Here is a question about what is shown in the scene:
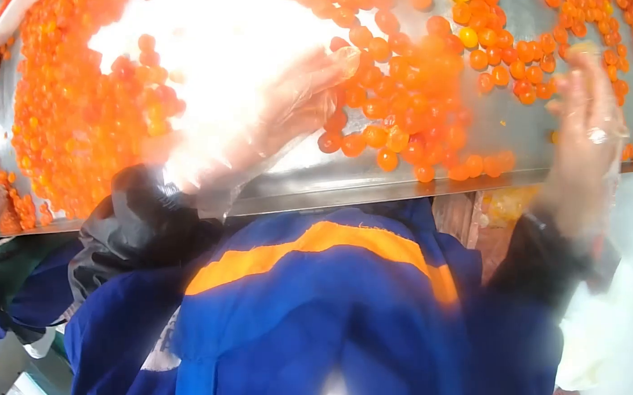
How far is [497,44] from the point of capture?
0.242m

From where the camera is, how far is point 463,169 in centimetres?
30.1

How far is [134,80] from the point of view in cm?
29.8

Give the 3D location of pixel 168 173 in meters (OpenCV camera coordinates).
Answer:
(-0.129, -0.021, 0.219)

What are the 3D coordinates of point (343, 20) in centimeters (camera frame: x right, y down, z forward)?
(2.9, -19.7, 26.5)

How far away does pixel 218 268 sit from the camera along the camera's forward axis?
0.209 meters

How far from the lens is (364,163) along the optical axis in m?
0.320

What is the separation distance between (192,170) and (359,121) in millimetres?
187

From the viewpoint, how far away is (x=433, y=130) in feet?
0.955

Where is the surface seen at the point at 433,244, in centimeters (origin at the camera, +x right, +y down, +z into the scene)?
(12.0, 4.9, 26.9)

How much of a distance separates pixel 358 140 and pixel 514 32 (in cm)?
25.8

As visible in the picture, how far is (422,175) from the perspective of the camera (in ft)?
1.020

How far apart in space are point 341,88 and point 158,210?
224 millimetres

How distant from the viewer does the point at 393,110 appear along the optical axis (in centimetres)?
29.1

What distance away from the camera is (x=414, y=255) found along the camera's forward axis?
0.213 metres

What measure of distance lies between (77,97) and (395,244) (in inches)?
20.14
